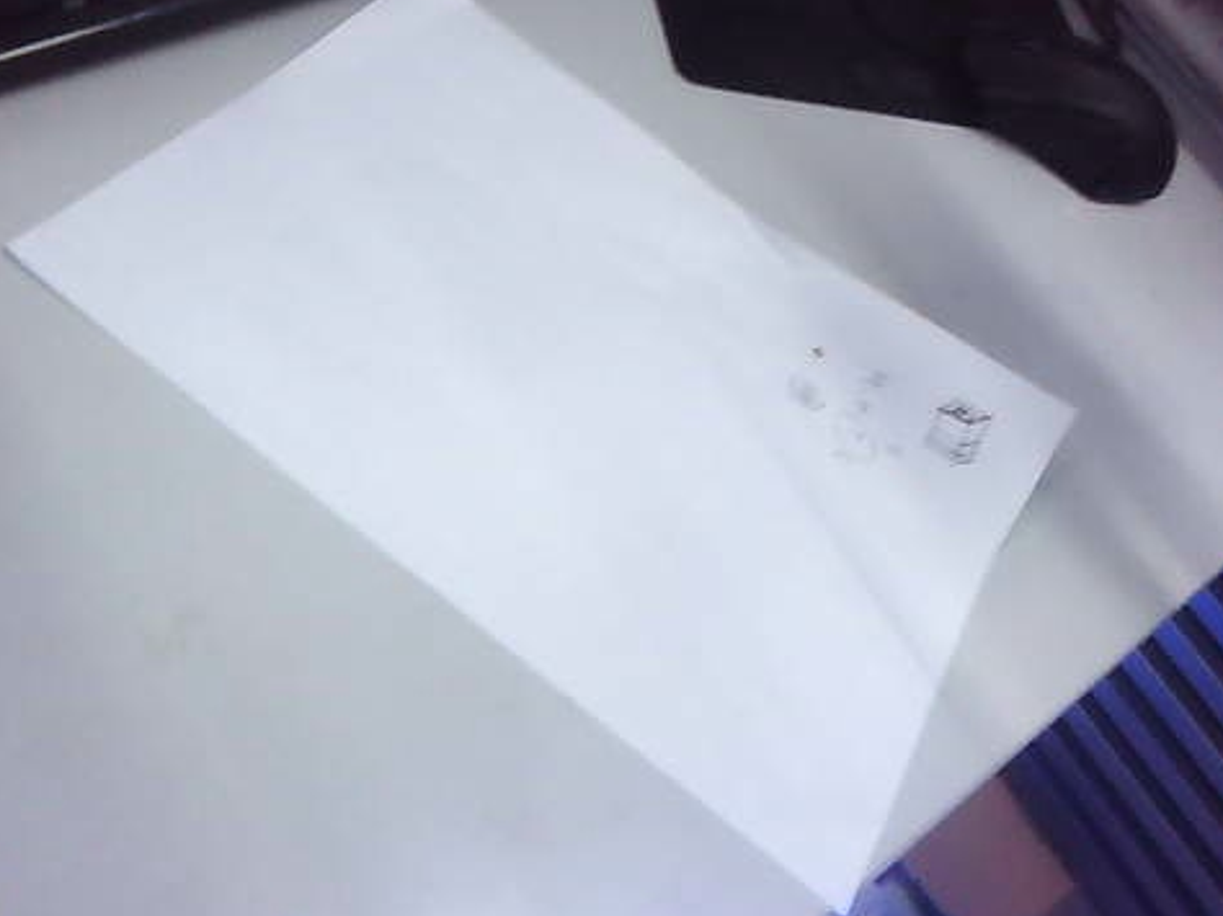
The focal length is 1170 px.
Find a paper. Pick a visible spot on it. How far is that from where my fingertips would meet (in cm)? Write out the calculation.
Where the fingertips would meet: pixel (423, 901), depth: about 9.5 cm
Paper: pixel (713, 481), depth: about 37.7 cm
Ahead = object depth - fingertip depth = 37.7 - 9.5 = 28.2 cm
Right of the fingertips: about 6.6 cm
Down from the fingertips: about -2.2 cm
Straight-line distance = sqrt(ahead^2 + right^2 + down^2) = sqrt(28.2^2 + 6.6^2 + (-2.2)^2) = 29.0 cm
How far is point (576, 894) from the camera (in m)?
0.293
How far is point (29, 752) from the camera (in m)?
0.267
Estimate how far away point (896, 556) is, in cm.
38.7
